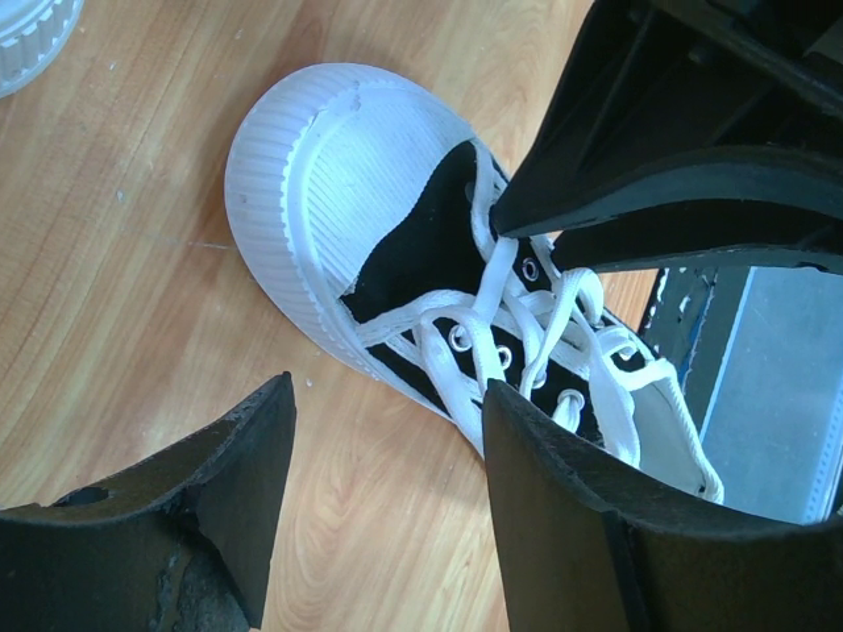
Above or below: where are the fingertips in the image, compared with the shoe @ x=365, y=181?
below

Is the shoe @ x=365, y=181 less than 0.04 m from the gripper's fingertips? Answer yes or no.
no

